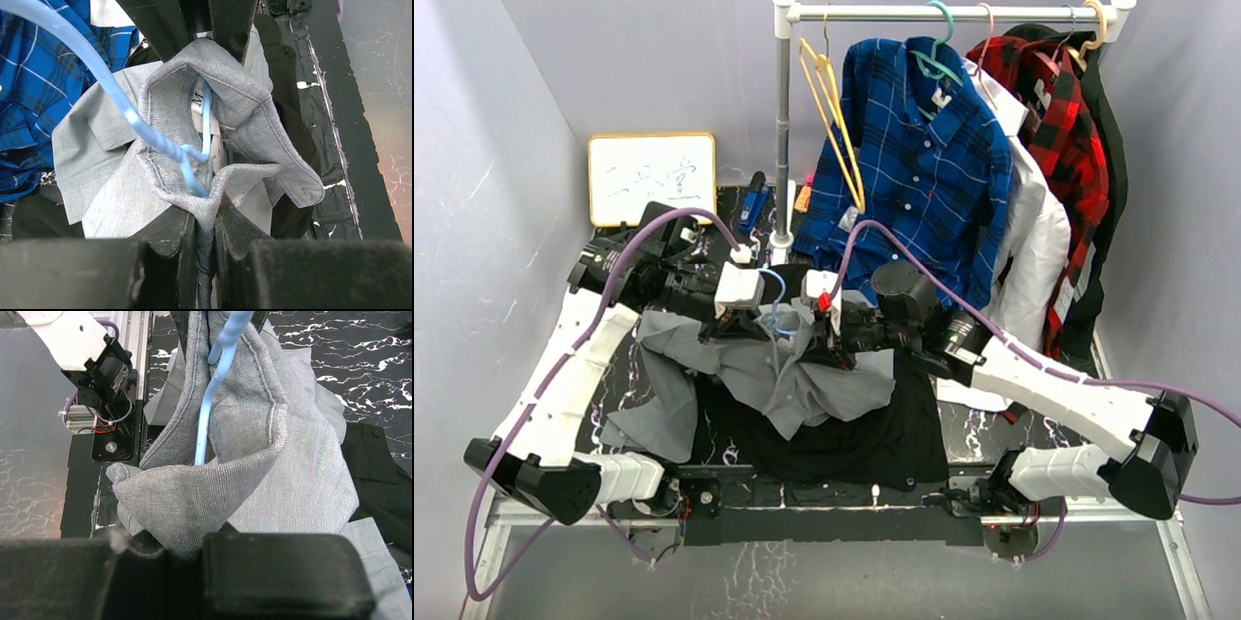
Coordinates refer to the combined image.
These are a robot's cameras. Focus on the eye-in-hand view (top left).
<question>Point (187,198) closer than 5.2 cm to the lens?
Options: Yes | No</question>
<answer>No</answer>
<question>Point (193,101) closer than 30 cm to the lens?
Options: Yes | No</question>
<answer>Yes</answer>
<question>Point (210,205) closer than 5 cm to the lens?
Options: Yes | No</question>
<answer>No</answer>
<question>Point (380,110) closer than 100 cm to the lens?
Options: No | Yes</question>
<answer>Yes</answer>
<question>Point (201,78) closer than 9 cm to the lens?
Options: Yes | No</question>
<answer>No</answer>
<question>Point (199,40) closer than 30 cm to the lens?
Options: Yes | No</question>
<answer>Yes</answer>
